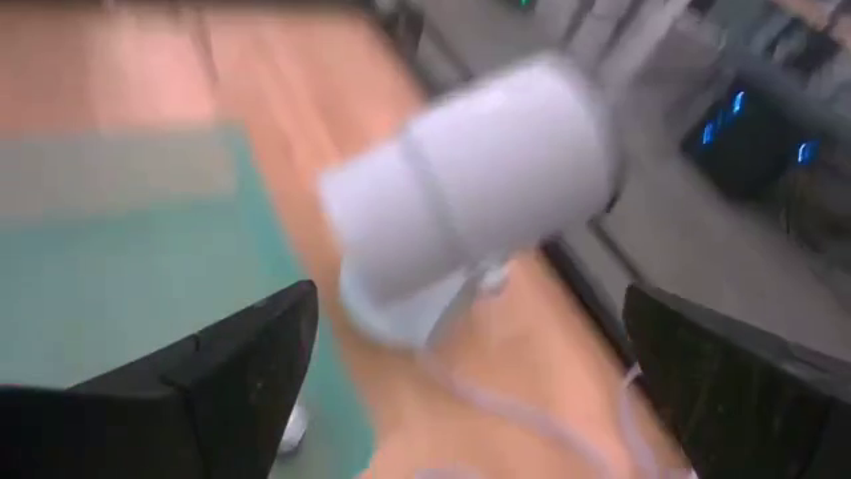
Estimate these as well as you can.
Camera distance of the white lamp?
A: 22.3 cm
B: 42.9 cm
A: 22.3 cm
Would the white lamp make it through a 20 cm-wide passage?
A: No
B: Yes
B: Yes
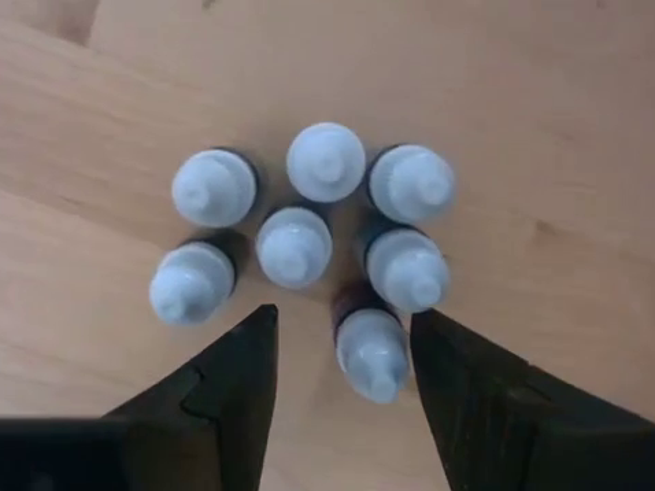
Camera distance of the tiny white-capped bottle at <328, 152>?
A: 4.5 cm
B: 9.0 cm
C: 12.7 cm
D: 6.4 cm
B: 9.0 cm
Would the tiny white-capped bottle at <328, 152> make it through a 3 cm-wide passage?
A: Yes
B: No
A: Yes
